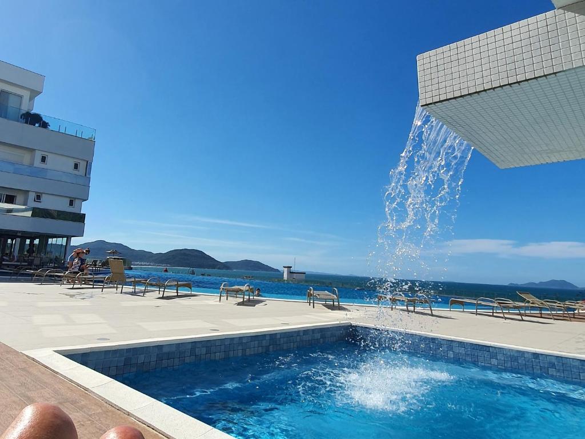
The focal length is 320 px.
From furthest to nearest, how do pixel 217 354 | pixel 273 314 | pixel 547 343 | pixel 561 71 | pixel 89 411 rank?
pixel 273 314, pixel 547 343, pixel 217 354, pixel 561 71, pixel 89 411

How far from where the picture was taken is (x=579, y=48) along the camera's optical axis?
304cm

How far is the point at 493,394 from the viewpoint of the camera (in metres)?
4.71

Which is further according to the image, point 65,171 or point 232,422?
point 65,171

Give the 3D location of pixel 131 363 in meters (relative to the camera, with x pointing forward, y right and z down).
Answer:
(4.40, -2.19, 1.96)

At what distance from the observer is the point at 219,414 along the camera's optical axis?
3.62m

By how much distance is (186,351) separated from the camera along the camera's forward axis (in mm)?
4930

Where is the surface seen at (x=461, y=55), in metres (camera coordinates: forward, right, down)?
(3.74, 1.96, -1.89)

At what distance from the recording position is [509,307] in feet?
33.7

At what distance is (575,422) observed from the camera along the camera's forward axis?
3936 millimetres

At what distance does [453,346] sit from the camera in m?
6.29

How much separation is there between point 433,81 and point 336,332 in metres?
5.31

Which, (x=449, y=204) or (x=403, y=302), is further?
(x=403, y=302)

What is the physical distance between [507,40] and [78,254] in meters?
16.0

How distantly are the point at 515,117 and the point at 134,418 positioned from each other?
5.21 meters

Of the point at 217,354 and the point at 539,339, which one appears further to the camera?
the point at 539,339

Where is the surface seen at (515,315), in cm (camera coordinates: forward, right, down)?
(1158, 799, 345)

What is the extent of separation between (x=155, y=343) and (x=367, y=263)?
20.3ft

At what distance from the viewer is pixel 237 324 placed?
657 centimetres

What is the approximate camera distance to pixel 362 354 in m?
6.49

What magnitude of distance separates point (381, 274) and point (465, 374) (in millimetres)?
3636

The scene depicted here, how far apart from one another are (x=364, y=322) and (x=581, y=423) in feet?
13.8

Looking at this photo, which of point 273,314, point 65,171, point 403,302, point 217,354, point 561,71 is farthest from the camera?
point 65,171
